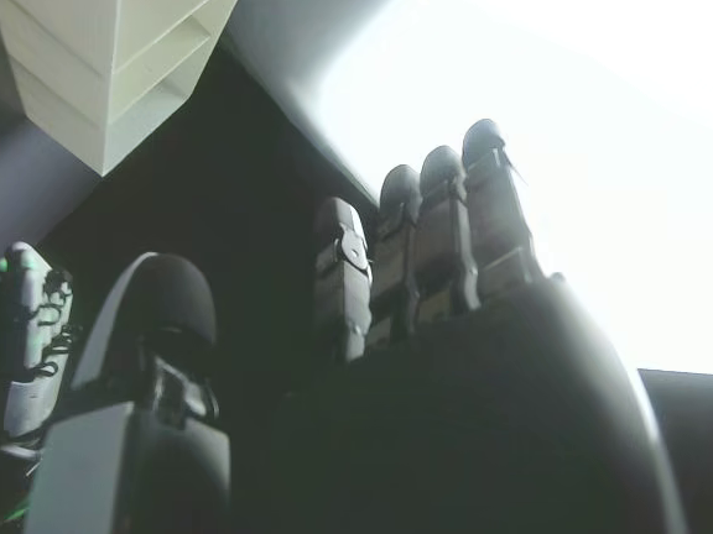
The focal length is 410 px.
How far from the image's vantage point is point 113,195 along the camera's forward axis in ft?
2.797

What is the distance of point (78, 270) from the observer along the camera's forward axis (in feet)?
2.848

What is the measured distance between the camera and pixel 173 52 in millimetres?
339

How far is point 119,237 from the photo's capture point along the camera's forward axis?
85.8 centimetres

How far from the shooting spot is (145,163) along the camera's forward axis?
2.761 ft

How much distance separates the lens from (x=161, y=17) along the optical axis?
10.55 inches
